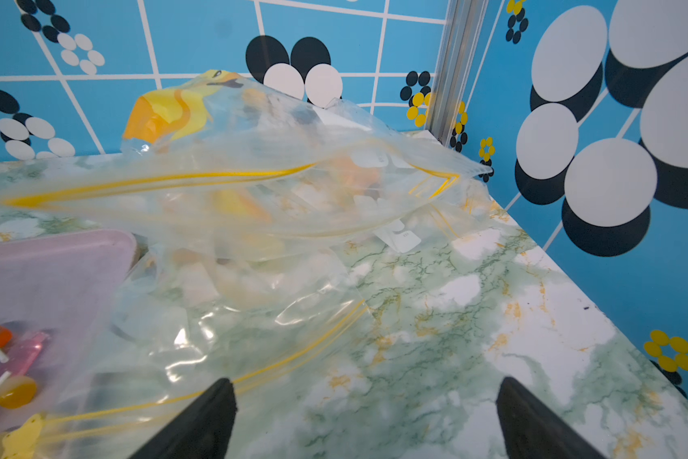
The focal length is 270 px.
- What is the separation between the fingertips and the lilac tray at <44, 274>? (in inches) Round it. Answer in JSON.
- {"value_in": 10}
